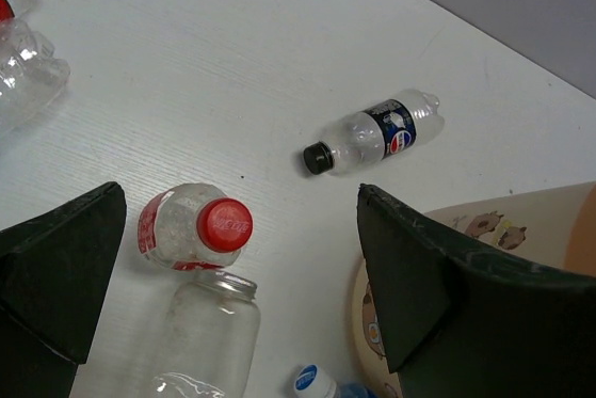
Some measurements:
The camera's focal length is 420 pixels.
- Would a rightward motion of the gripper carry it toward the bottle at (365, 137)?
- yes
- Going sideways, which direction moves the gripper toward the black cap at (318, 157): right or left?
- right
